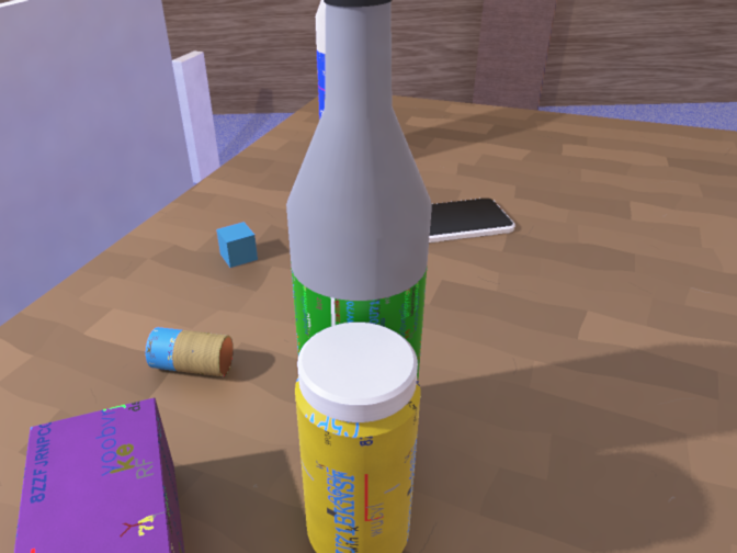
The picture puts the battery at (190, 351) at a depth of 448 mm.
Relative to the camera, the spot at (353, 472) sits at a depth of 282 mm.
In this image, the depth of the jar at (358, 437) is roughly 268 mm.
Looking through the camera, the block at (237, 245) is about 585 mm away.
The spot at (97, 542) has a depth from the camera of 277 mm.
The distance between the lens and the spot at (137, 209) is 1167 mm.
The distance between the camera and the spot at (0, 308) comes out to 907 mm.
